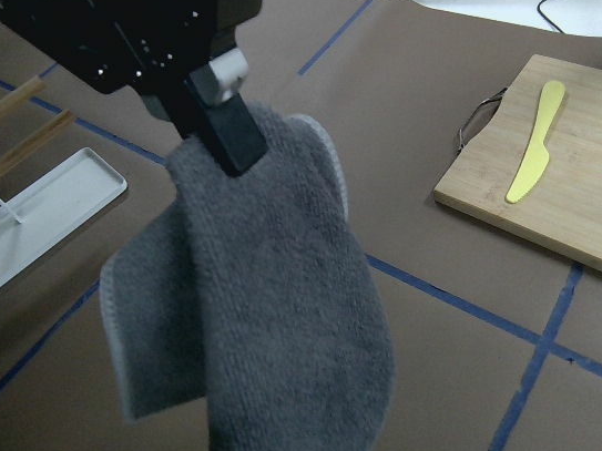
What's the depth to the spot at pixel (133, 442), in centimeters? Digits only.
43
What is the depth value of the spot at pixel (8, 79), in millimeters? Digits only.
832
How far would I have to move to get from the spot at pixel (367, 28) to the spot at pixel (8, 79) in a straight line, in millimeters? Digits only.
584
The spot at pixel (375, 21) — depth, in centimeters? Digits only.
73
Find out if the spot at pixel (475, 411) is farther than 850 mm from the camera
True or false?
False.
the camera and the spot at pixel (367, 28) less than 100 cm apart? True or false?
True.
